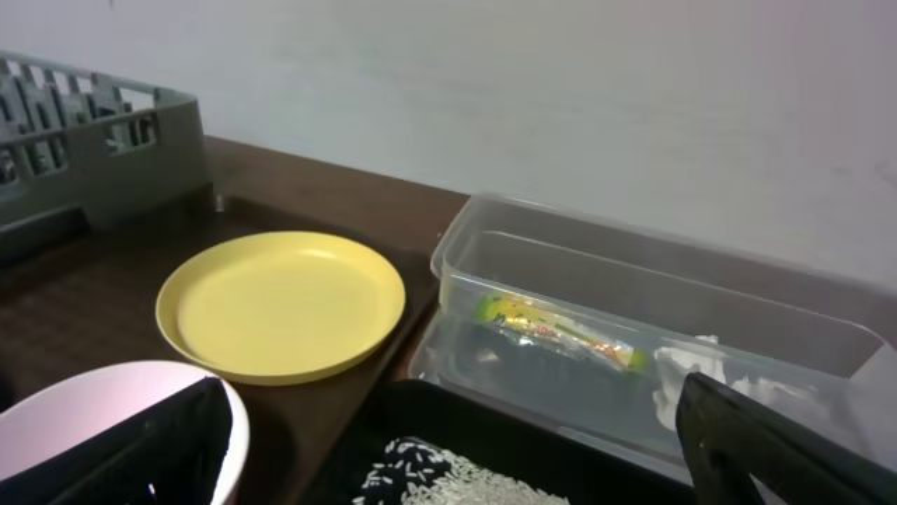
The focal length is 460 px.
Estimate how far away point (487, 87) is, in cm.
56.5
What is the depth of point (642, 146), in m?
0.545
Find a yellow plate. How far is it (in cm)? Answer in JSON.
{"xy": [282, 303], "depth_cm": 37.5}
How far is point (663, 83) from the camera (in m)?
0.509
